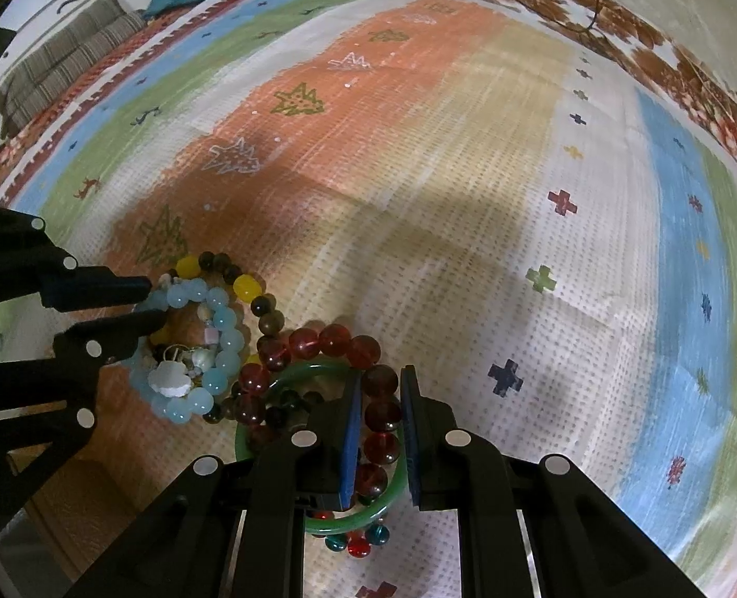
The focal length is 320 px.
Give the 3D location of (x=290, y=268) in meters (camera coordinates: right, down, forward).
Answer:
(-0.036, -0.014, 0.147)

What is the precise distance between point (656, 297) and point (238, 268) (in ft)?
0.776

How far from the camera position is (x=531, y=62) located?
0.223 metres

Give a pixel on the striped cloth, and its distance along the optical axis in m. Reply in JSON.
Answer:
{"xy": [491, 170], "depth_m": 0.168}

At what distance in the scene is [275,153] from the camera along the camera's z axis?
17.4 centimetres

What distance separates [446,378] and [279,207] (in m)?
0.117

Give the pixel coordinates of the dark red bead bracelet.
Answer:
[335, 342]

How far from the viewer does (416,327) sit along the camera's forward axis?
0.135m

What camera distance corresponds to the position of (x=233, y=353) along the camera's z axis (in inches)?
5.10

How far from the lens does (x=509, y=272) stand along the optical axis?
0.470ft

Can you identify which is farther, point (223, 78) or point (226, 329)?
point (223, 78)

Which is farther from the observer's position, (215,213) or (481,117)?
(481,117)

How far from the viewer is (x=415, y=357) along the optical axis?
13.1 centimetres

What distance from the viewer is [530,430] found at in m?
0.116

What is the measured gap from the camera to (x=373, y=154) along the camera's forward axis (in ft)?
0.567

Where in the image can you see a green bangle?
(382, 507)

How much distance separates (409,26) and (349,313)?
0.310 m

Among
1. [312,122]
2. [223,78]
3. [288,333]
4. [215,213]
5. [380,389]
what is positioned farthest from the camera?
[223,78]

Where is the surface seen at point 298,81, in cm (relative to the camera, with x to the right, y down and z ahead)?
(-5.6, -16.8, 20.3)

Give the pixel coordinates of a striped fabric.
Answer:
(63, 76)

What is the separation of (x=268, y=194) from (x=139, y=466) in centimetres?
15.8
